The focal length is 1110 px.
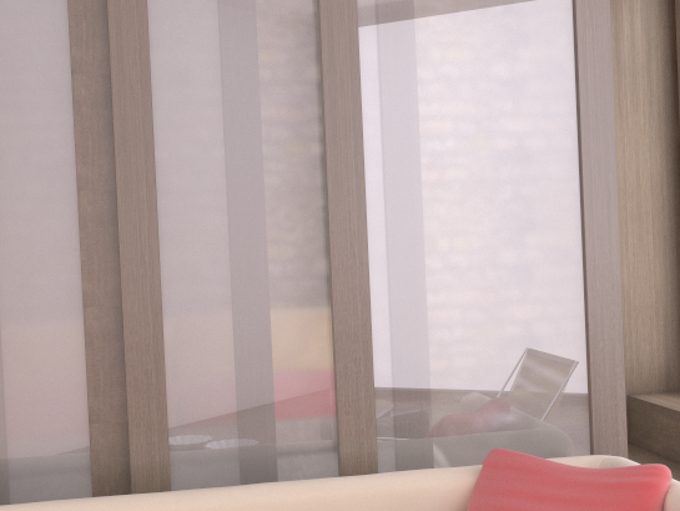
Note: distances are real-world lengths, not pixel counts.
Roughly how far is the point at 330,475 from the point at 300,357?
0.32m

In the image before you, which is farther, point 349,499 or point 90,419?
point 90,419

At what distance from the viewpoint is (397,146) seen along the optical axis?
9.57ft

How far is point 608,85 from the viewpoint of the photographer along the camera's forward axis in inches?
118

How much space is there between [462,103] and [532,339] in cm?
66

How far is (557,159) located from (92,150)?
4.04 feet

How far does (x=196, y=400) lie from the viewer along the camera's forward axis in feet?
9.45

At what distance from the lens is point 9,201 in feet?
9.33

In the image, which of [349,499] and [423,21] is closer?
[349,499]

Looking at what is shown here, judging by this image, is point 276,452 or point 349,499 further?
point 276,452

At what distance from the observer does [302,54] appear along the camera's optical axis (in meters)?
2.92

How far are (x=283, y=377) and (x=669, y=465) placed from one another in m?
2.72

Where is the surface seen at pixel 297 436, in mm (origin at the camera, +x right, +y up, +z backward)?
(-112, -479, -2926)

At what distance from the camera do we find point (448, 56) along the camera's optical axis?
294cm

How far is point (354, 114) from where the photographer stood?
2.88 metres

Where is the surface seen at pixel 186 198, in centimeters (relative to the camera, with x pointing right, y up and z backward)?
(-40, 15, -287)

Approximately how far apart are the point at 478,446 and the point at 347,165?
0.83m

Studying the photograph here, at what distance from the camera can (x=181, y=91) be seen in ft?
9.42

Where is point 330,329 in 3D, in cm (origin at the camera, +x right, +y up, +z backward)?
(-3, -20, -294)

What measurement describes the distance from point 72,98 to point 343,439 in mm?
1123

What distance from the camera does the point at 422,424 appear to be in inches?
115
